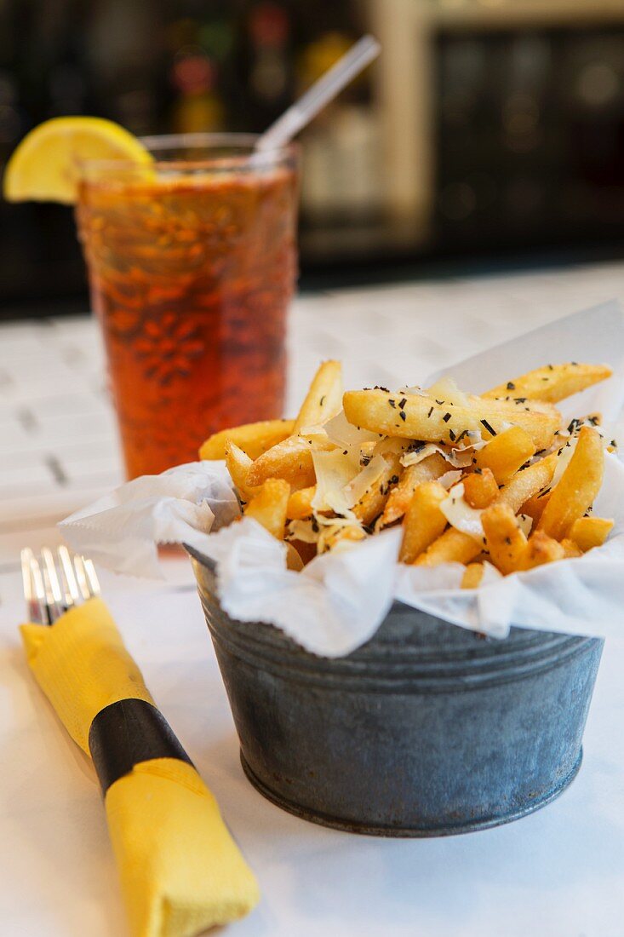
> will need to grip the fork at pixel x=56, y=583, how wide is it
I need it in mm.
~26 millimeters
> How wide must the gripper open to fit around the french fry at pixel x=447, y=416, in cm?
~1.2 centimeters
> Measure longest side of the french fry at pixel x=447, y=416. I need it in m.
~0.066 meters
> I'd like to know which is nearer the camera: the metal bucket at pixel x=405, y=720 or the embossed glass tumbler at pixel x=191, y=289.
The metal bucket
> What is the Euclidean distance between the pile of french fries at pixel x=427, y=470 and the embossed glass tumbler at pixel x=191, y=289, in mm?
~268 millimeters
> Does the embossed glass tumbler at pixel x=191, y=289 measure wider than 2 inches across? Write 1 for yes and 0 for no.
1
